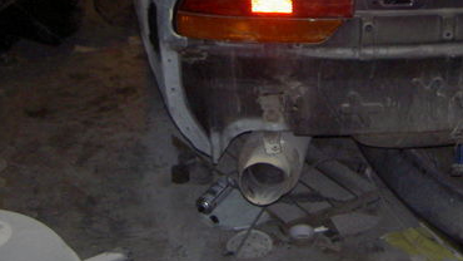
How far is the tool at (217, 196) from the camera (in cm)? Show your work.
Edge pixels: (230, 177), (199, 212)
Physical size across the view ~ 15.2 cm
Size in the image = sqrt((230 - 199)**2 + (212 - 177)**2) = 47 px
Focal length ~ 900 px
Distance = focal length * physical size / size in the image = 900 * 15.2 / 47 = 291.1 cm
